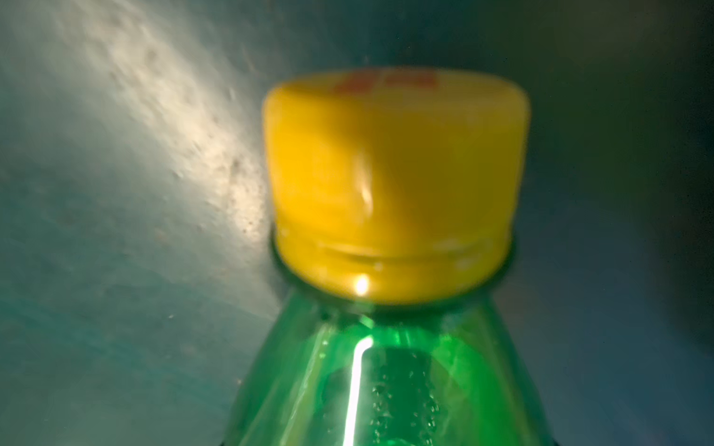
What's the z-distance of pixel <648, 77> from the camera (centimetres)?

roughly 7.5 centimetres

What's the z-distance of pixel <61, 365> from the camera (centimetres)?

roughly 11.5 centimetres

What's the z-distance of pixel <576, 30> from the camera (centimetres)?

roughly 7.0 centimetres

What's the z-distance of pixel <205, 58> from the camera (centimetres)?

roughly 7.2 centimetres

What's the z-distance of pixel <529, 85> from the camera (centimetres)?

roughly 7.6 centimetres

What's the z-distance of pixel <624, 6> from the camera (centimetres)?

roughly 6.8 centimetres

